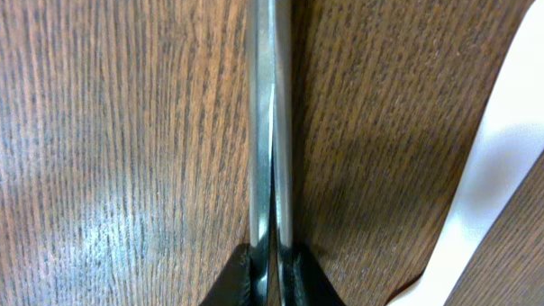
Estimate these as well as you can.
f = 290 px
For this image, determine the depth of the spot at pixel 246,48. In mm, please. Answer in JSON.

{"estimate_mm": 69}

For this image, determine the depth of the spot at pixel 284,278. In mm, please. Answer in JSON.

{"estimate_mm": 90}

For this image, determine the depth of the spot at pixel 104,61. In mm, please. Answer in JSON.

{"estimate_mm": 69}

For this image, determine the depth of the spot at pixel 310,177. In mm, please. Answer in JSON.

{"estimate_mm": 84}

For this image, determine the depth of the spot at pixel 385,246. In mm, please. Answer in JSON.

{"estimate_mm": 97}

